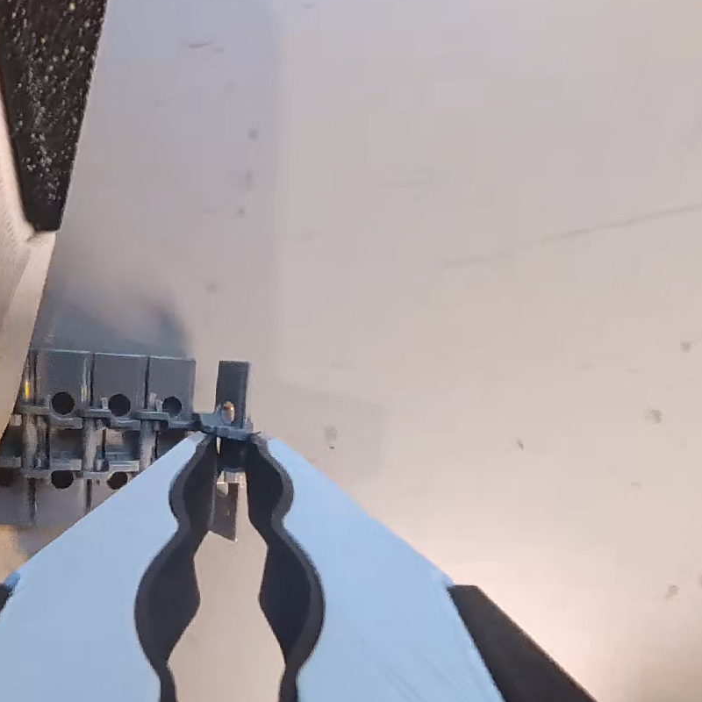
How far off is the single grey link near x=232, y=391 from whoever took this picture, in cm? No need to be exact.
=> Approximately 15 cm
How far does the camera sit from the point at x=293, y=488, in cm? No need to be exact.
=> Approximately 11 cm
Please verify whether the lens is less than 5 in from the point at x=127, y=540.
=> Yes
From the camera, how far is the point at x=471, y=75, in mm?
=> Approximately 187 mm
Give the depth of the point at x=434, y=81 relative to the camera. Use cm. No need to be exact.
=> Approximately 18 cm
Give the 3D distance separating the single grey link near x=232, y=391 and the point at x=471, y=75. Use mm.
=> Approximately 92 mm
